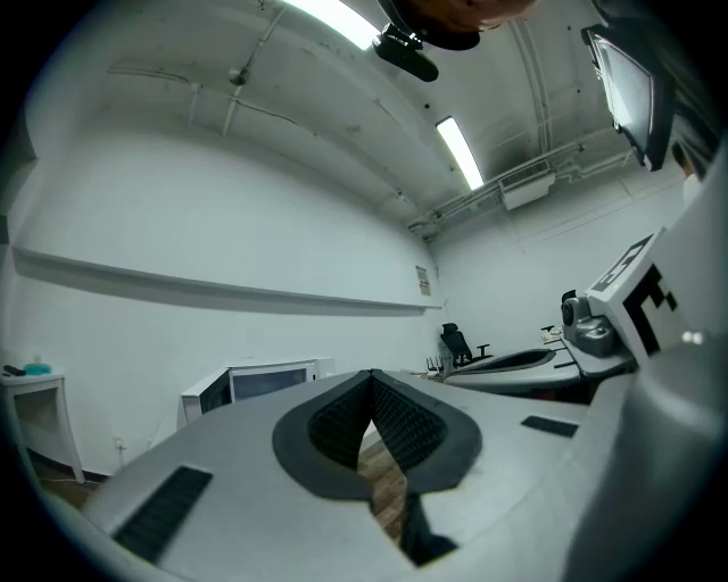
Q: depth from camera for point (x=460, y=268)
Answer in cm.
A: The camera is 300.9 centimeters from point (x=460, y=268).
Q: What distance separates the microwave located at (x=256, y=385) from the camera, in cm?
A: 47.8 centimeters, roughly.
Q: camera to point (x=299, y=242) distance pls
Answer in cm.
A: That's 141.6 centimeters.
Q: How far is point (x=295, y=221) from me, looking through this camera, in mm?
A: It's about 1431 millimeters away.
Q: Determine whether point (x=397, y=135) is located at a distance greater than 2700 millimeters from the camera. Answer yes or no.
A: No
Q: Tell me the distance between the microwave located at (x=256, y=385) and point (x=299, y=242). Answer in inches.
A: Straight line: 47.6 inches.
